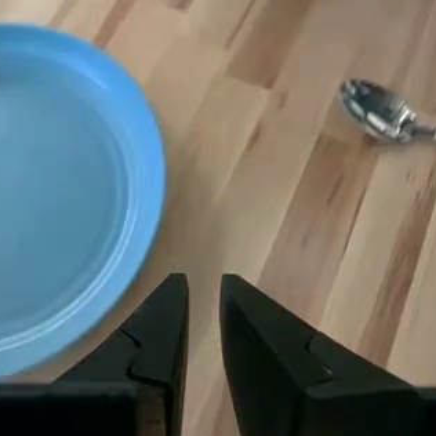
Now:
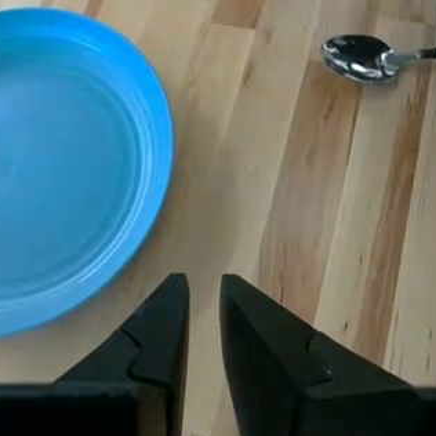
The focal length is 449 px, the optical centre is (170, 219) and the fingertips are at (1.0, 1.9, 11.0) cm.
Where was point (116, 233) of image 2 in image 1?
[92, 281]
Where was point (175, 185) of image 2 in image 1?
[163, 235]
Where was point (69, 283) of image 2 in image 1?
[37, 330]
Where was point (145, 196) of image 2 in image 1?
[128, 244]
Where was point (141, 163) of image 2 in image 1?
[127, 208]
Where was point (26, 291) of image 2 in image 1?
out of view
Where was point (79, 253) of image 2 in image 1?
[50, 298]
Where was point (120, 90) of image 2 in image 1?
[115, 128]
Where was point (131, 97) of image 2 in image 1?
[126, 137]
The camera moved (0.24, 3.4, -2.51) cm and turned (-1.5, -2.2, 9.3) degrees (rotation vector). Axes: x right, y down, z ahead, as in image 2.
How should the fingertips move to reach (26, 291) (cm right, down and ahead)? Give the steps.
Same point in image 1: out of view, so can't triangulate
Depth ≈ 29.9 cm
Right of the camera = (x − centre x) × depth / focal length = (26 − 170) × 29.9 / 449 = -9.6 cm
Down from the camera = (y − centre y) × depth / focal length = (291 − 219) × 29.9 / 449 = 4.8 cm
Offset = (right, down, depth) − fingertips = (-9.6, 4.8, 29.9) − (1.0, 1.9, 11.0) = (-10.6, 2.9, 18.9) cm
Is that point where the fingertips would close? no
